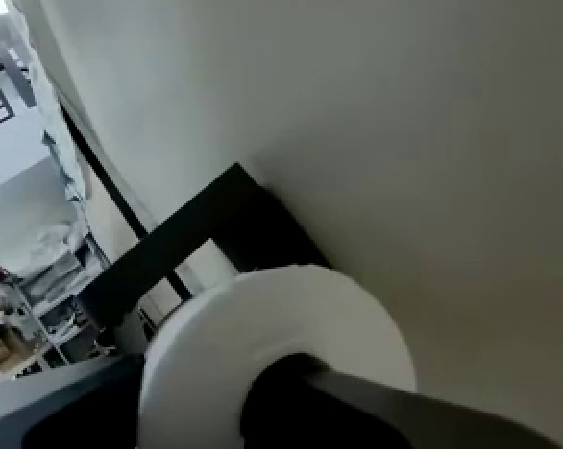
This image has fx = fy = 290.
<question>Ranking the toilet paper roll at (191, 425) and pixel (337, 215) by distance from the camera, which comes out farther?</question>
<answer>Pixel (337, 215) is the farther one.</answer>
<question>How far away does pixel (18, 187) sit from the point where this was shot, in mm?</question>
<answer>It's about 1945 mm away.</answer>
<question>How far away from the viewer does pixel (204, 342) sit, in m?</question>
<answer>The depth is 0.072 m.</answer>
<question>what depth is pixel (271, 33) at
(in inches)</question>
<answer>The camera is 2.9 in from pixel (271, 33).</answer>
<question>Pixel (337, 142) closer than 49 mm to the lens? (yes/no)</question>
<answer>No.</answer>
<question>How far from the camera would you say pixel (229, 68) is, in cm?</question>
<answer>Looks like 9.7 cm.</answer>
